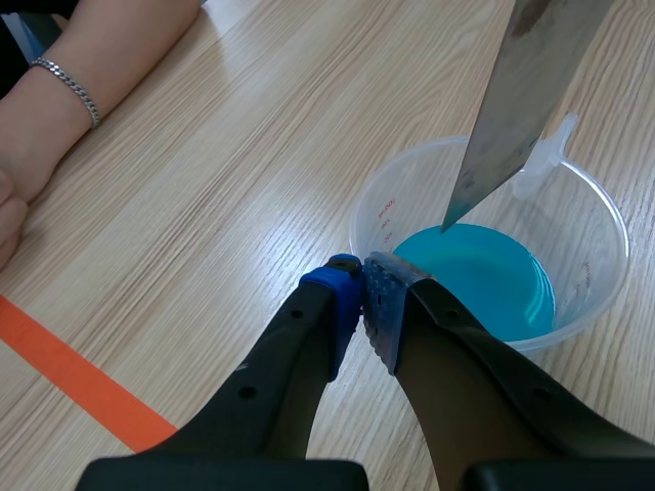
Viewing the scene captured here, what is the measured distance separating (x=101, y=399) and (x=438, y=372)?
0.208 meters

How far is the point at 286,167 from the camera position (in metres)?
0.297

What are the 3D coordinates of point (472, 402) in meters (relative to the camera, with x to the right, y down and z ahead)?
(0.027, 0.028, 0.075)

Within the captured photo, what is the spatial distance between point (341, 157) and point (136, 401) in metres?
0.204

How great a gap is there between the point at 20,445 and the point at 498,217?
0.906 ft

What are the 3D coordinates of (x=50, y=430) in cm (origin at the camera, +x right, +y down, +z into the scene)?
(-15.2, 9.6, 21.6)

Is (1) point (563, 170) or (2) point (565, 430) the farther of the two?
(1) point (563, 170)

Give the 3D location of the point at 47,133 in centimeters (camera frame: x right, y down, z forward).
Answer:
(-22.8, -9.8, 32.1)

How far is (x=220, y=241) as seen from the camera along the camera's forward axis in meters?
0.268

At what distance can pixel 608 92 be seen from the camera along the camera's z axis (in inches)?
11.28

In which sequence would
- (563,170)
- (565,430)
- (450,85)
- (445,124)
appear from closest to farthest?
(565,430) → (563,170) → (445,124) → (450,85)

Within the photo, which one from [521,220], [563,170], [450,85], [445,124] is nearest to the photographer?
[563,170]

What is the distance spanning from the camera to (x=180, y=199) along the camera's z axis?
29.6 cm

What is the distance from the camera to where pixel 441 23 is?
0.368 metres

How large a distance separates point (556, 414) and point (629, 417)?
16.0 cm

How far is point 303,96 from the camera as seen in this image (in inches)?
13.39

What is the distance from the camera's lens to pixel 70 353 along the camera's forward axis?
0.240 meters

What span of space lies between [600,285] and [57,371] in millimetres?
277

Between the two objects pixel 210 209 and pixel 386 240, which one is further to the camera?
pixel 210 209

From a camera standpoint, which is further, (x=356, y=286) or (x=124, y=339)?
(x=124, y=339)

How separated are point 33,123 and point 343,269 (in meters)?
0.331

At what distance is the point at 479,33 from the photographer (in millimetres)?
351

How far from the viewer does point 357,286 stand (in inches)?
4.52
